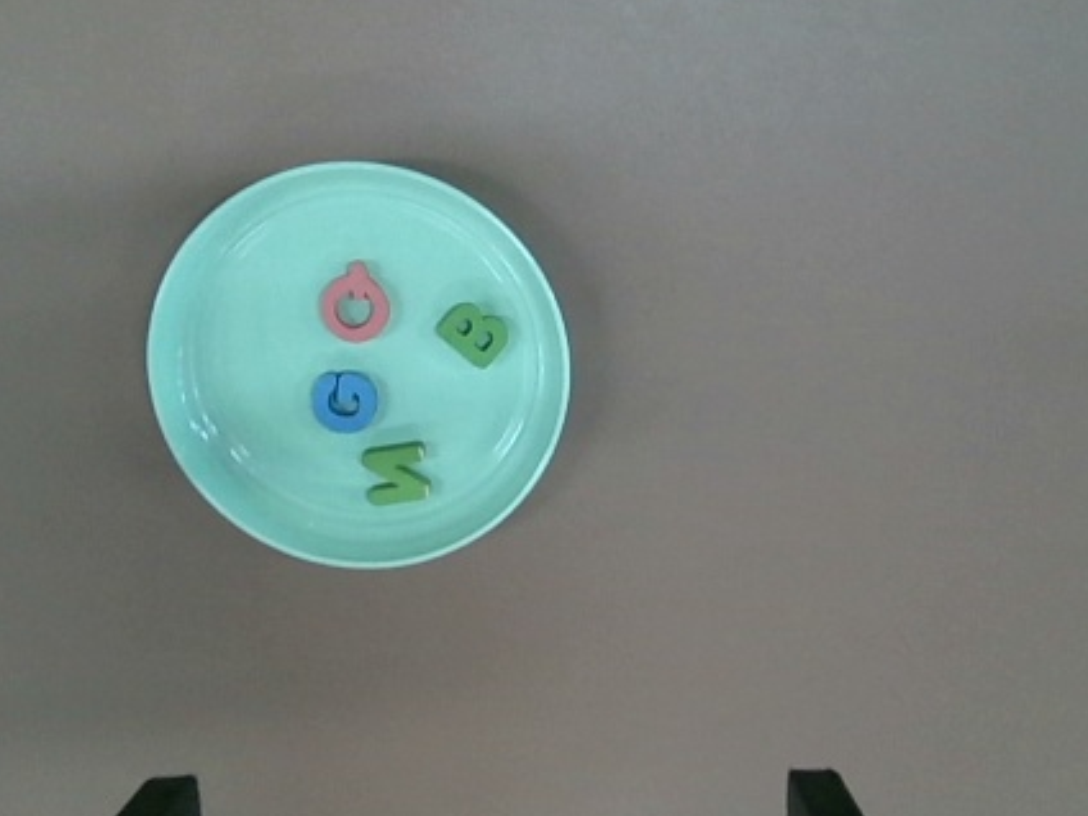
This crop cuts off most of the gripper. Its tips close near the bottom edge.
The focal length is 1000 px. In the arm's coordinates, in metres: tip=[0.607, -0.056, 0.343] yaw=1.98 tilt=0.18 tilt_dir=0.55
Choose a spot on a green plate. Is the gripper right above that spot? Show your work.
Green plate: pixel (363, 352)
Going straight down, the gripper lands at: (512, 346)
Error right in the image ≈ -0.073 m
Error up in the image ≈ -0.002 m
Image right, in the arm's axes = (cos(yaw), sin(yaw)) = (cos(1.98), sin(1.98)) = (-0.398, 0.917)
Image up, in the arm's axes = (-sin(yaw), cos(yaw)) = (-0.917, -0.398)
Move = error right × image right + error up × image up = -0.073 × (-0.398, 0.917) + (-0.002) × (-0.917, -0.398) = (0.031, -0.066) m
Goal = tip + move = (0.607, -0.056) + (0.031, -0.066) = (0.638, -0.122) m
Distance to move = √(0.031² + (-0.066)²) = 0.073 m
Lined up (within 0.02 m)? 0.073 ≥ 0.02, so no
